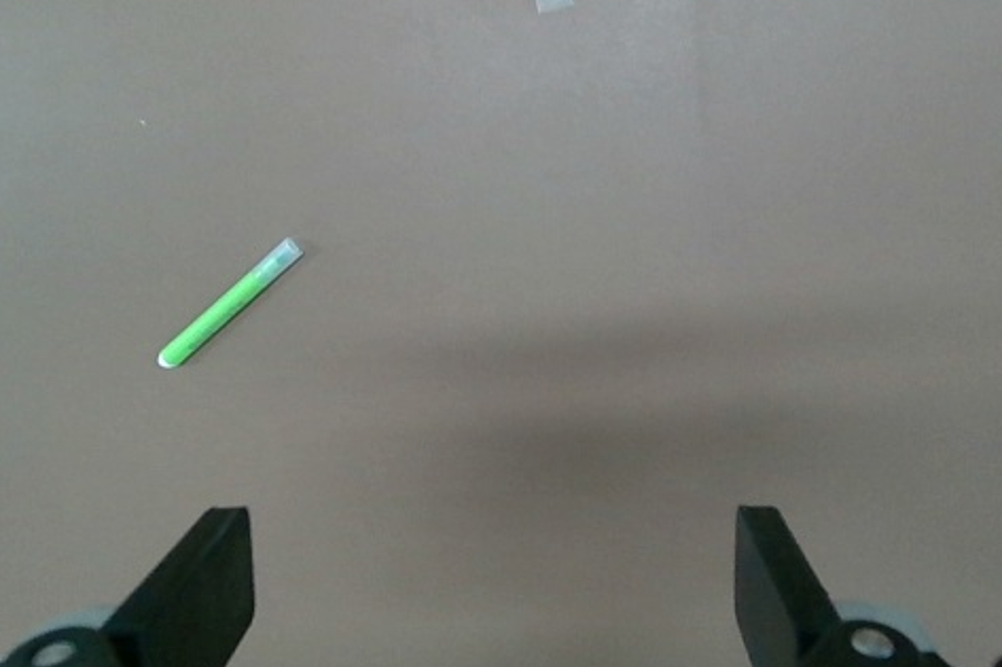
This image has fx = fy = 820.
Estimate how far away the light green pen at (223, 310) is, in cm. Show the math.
Real size ≈ 13.7 cm
Opposite edges: (161, 367), (298, 243)
Apparent size = √((298 − 161)² + (367 − 243)²) = 185 px
Depth = focal length × real size / apparent size = 820 × 13.7 / 185 = 60.7 cm
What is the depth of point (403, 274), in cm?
56.9
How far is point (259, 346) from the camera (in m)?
0.585
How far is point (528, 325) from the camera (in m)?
0.564
